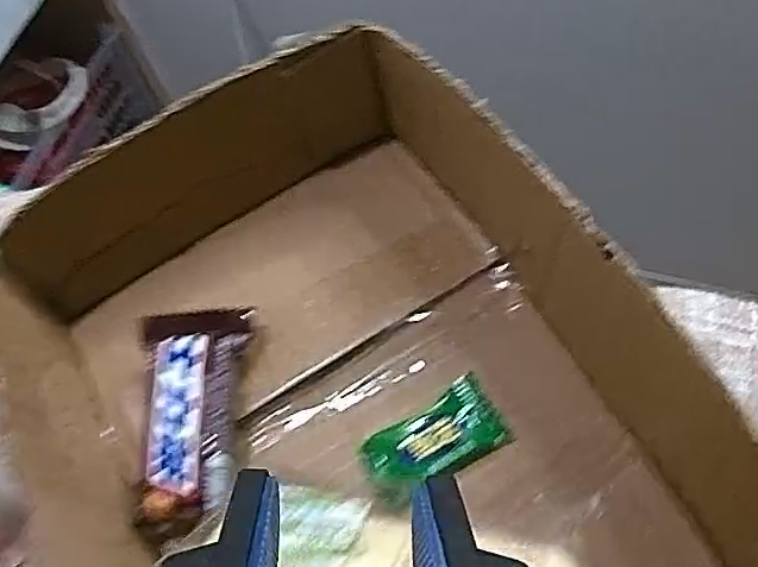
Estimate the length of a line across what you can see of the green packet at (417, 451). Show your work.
True size ~ 4.6 cm
Edge pixels: (373, 481), (491, 404)
Size in pixels = sqrt((491 - 373)**2 + (481 - 404)**2) = 141 px
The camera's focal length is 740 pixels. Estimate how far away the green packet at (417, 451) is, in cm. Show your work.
Depth = focal length * true size / size in pixels = 740 * 4.6 / 141 = 24.1 cm
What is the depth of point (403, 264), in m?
0.263
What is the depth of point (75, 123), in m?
0.749
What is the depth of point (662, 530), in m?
0.207
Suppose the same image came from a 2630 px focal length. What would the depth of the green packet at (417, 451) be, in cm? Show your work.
Depth = focal length * true size / size in pixels = 2630 * 4.6 / 141 = 85.8 cm
